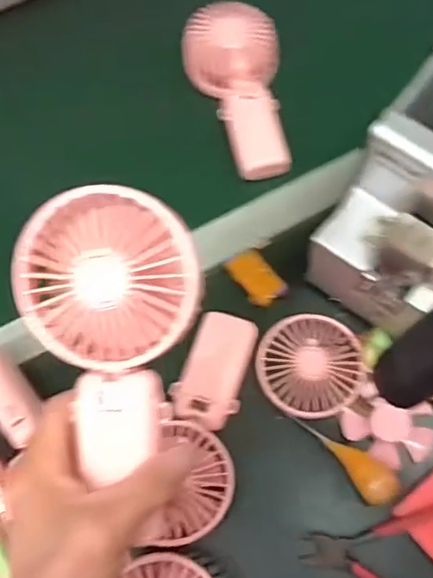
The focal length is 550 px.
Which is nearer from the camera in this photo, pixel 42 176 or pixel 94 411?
pixel 94 411

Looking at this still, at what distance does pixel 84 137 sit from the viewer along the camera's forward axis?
82.4cm

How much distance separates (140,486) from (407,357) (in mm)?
148

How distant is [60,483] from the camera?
0.883 ft

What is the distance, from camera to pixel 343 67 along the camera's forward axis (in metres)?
0.689

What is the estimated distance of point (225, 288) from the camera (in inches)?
19.07

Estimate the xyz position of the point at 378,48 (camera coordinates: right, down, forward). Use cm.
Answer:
(19.1, -27.9, 66.6)

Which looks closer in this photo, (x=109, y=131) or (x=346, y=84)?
(x=346, y=84)

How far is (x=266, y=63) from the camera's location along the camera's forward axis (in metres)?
0.563

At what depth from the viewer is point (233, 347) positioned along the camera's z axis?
1.456ft

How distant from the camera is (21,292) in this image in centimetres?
28.1

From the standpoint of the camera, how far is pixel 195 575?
36.1cm

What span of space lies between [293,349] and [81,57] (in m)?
0.549

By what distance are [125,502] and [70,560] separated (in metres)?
0.035

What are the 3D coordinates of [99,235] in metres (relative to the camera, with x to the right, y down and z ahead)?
(-0.056, -0.025, 0.275)

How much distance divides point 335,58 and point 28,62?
393mm

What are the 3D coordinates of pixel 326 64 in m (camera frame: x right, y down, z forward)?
(0.137, -0.274, 0.702)

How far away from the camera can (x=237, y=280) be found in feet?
1.585

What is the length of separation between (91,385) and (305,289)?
0.255m

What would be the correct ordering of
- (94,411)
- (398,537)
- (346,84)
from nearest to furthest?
(94,411) → (398,537) → (346,84)

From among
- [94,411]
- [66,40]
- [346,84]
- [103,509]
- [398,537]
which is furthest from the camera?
[66,40]

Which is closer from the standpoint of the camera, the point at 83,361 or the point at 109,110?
the point at 83,361

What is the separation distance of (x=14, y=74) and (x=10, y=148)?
0.301ft
